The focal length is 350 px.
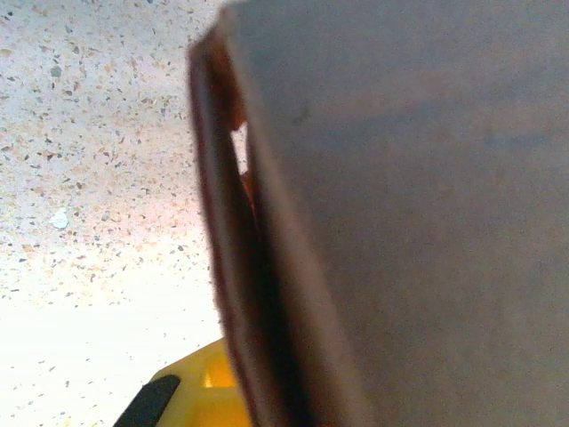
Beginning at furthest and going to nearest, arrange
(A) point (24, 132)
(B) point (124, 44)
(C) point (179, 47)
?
(C) point (179, 47), (B) point (124, 44), (A) point (24, 132)

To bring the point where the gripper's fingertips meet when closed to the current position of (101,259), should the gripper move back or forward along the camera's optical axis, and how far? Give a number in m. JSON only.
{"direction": "forward", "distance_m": 0.099}

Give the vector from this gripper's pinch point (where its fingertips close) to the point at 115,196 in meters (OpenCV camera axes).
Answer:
(-0.095, -0.044, 0.098)

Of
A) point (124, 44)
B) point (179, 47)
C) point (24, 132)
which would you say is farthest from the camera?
point (179, 47)

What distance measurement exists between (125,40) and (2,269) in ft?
0.418

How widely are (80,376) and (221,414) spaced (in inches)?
7.31

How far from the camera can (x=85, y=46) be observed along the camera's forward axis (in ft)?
0.545

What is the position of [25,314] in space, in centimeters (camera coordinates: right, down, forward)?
(-13.0, 5.1, 17.1)

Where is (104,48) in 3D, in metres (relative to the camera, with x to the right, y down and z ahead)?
(-0.090, -0.082, 0.172)

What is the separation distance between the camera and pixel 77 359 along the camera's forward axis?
19.5 centimetres

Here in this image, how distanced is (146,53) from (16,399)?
193mm

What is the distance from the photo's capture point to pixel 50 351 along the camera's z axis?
18.3 centimetres

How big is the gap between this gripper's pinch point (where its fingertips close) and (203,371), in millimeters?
32

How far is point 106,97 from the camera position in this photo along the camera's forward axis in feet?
0.580

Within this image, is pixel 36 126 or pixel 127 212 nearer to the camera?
pixel 36 126

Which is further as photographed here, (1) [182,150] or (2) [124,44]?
(1) [182,150]

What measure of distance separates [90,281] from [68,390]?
0.210 feet

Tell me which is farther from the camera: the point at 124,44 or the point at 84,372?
the point at 84,372

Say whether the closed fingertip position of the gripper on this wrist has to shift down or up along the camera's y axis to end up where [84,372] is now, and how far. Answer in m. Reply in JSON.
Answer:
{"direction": "down", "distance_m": 0.058}

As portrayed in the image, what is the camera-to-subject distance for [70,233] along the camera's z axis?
0.585 feet

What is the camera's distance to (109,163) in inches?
7.28

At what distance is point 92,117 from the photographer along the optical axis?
0.174 meters

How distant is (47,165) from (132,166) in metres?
0.041

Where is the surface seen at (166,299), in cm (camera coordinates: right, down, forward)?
(-7.8, 5.7, 22.8)

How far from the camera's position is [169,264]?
22.4cm

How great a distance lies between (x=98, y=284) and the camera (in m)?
0.194

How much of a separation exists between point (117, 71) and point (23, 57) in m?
0.040
